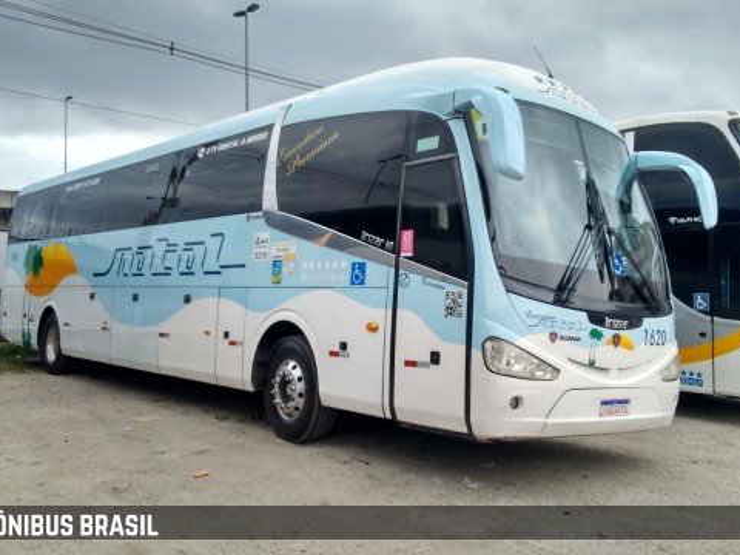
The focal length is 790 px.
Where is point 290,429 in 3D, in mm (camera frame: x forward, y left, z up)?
(7867, 785, -1509)

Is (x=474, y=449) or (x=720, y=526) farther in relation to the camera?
(x=474, y=449)

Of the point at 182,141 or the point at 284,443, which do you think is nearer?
the point at 284,443

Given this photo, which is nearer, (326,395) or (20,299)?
(326,395)

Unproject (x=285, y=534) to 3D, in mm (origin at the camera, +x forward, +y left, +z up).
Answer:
(5188, 548, -1681)

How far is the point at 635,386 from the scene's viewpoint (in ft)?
20.9

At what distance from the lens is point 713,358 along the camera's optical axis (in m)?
9.68

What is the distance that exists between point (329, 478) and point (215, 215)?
4242 millimetres

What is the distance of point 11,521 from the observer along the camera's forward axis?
551 centimetres

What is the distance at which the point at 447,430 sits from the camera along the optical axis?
6138mm

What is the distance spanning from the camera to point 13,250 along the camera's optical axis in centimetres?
1642

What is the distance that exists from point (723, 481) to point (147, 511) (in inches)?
187

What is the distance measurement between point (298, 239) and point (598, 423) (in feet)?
11.6

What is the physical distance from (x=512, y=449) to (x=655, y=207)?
468 cm

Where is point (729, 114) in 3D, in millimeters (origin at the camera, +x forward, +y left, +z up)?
(9837, -4625, 2093)

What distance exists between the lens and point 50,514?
5659mm

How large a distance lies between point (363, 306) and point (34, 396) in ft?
21.5

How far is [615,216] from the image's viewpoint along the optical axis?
22.2ft

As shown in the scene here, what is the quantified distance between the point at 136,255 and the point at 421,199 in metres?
6.20

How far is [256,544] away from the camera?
4.99 meters

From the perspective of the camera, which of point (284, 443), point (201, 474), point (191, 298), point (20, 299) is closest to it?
point (201, 474)

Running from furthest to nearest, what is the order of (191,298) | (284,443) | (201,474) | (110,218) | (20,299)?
(20,299) > (110,218) > (191,298) > (284,443) > (201,474)

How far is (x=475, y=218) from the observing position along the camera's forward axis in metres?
6.08
